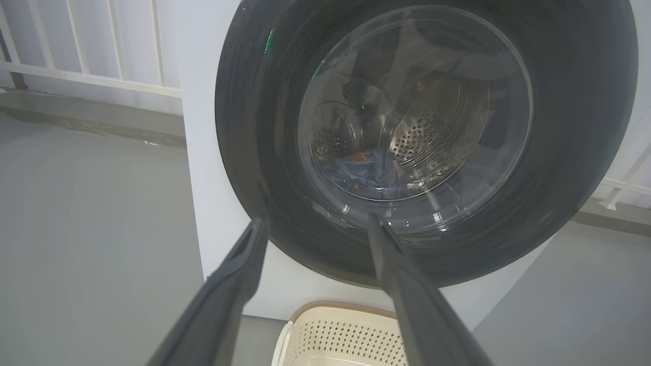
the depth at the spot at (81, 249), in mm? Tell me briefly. Looks like 603 millimetres.
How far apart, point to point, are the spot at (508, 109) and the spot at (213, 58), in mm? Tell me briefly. That's roughly 364 millimetres.
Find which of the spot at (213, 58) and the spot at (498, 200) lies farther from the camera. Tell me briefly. My answer is the spot at (498, 200).
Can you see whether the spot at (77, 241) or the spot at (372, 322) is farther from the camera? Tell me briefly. The spot at (77, 241).
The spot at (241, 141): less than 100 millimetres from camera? No.
